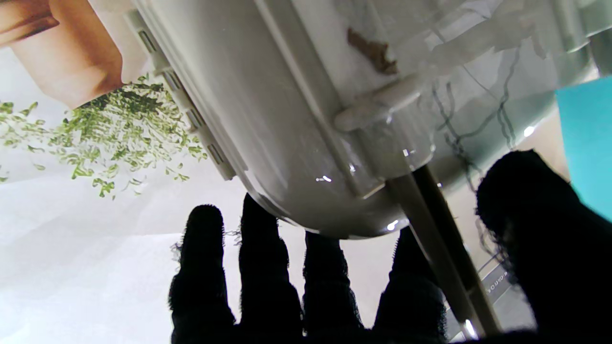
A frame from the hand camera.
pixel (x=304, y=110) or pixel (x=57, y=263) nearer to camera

Pixel (x=304, y=110), it seems.

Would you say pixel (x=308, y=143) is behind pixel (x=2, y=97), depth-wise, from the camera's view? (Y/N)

N

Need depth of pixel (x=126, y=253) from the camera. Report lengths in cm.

Pixel (x=126, y=253) sits about 27.5 cm away.

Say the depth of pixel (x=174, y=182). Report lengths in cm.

The camera is 28.8 cm from pixel (x=174, y=182).

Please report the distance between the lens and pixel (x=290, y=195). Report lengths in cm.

I'd say 7.4 cm.

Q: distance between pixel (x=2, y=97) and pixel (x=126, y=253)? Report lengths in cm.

Close to 18.9 cm.

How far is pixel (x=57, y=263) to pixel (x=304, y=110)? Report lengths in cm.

The distance is about 32.9 cm.

